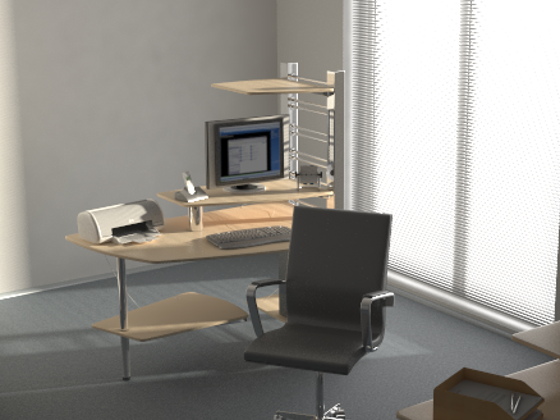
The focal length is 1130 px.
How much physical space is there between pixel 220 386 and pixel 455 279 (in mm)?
1826

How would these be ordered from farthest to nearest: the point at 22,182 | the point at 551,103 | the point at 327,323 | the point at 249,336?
the point at 22,182
the point at 249,336
the point at 551,103
the point at 327,323

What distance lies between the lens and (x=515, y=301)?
21.7 feet

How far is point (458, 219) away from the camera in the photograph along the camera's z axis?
274 inches

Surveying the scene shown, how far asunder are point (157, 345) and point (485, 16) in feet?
8.79

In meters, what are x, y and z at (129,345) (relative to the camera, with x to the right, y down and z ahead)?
(-0.86, 0.78, 6.60)

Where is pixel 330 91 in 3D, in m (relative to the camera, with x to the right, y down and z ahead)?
(0.28, -0.66, 6.31)

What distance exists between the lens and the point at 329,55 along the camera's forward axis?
7.73 metres

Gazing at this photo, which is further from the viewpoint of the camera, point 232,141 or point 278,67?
point 278,67

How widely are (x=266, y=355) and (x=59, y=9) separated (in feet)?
10.8

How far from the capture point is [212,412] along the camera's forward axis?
223 inches

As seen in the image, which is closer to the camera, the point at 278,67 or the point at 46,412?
the point at 46,412

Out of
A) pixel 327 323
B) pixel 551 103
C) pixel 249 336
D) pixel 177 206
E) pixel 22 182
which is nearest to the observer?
pixel 327 323

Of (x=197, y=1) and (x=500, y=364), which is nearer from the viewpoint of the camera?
(x=500, y=364)

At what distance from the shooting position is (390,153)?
742 centimetres

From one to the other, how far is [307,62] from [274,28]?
1.43 ft

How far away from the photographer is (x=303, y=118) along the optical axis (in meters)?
8.10

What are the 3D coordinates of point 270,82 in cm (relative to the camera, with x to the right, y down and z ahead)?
(-5, -73, 650)

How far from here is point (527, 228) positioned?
6.46 m

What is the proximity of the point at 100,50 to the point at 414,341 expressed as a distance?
2.82m

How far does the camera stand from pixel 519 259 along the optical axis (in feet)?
21.5

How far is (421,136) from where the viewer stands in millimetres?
7322

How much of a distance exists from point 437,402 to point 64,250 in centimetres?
433
